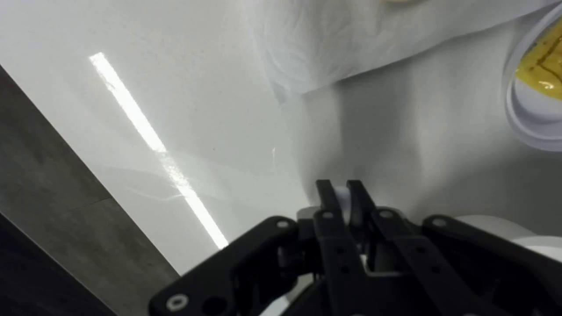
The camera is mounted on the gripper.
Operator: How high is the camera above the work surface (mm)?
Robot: 170
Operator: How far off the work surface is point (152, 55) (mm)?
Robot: 0
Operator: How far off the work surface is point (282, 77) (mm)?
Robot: 15
